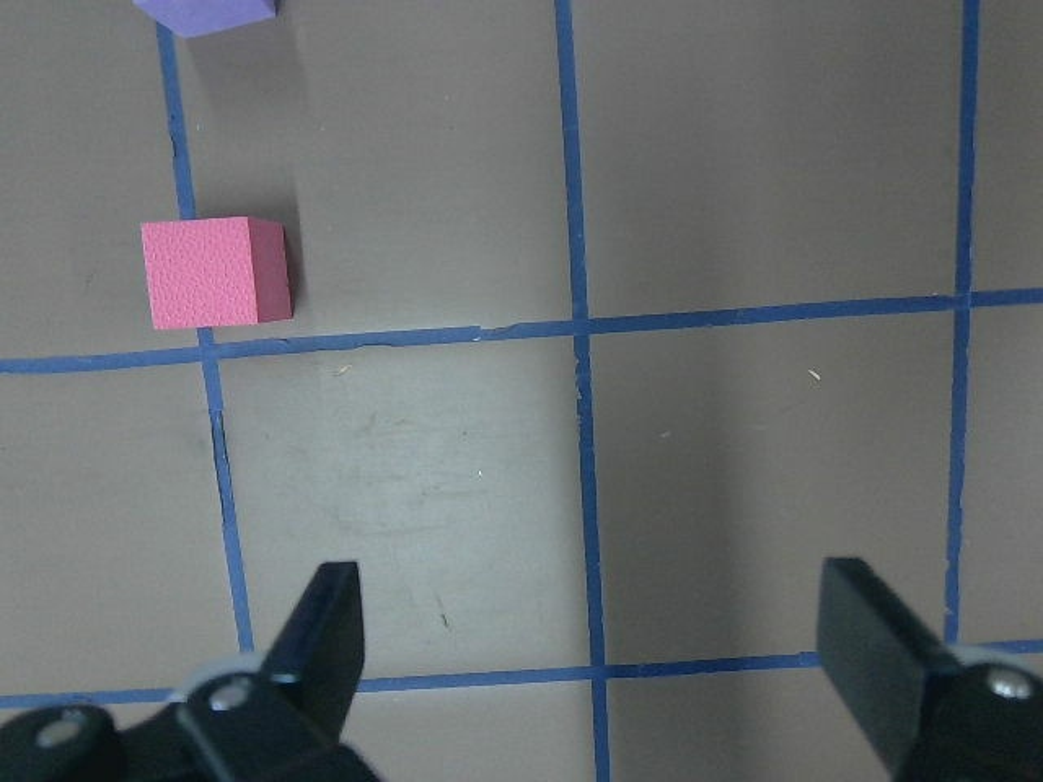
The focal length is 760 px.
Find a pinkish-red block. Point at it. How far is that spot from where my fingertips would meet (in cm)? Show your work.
Where the fingertips would meet: at (589, 573), depth ≈ 15.9 cm
Pinkish-red block: at (215, 272), depth ≈ 42.1 cm
Forward = object depth − fingertip depth = 42.1 − 15.9 = 26.2 cm
Right of the fingertips ≈ -18.8 cm
Down from the fingertips ≈ -10.2 cm
Straight-line distance = √(forward² + right² + down²) = √(26.2² + (-18.8)² + (-10.2)²) = 33.8 cm
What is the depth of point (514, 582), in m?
0.51
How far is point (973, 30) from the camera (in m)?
0.45
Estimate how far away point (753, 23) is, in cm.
45.1
